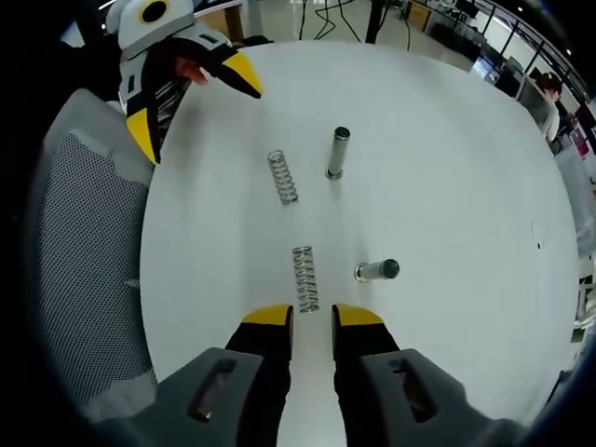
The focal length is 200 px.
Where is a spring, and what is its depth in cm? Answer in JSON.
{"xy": [305, 277], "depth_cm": 15.2}
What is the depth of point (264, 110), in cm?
21.2
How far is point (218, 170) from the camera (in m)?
0.186
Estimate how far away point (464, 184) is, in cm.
17.9
